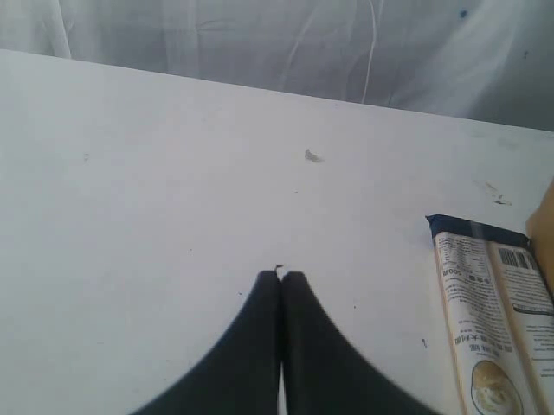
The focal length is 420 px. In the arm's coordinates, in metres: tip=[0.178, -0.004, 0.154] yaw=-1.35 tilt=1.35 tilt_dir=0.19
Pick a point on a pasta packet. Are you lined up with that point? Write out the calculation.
Pasta packet: at (493, 321)
Going straight down, the gripper lands: below the image
Gap right in the image ≈ 0.182 m
Gap up in the image ≈ 0.131 m
Image right, in the arm's axes = (cos(yaw), sin(yaw)) = (cos(-1.35), sin(-1.35)) = (0.219, -0.976)
Image up, in the arm's axes = (-sin(yaw), cos(yaw)) = (0.976, 0.219)
Move = gap right × image right + gap up × image up = 0.182 × (0.219, -0.976) + 0.131 × (0.976, 0.219) = (0.168, -0.149) m
Target = tip + move = (0.178, -0.004) + (0.168, -0.149) = (0.346, -0.153) m
Length of the move = √(0.168² + (-0.149)²) = 0.225 m
Lined up (within 0.02 m)? 0.225 ≥ 0.02, so no
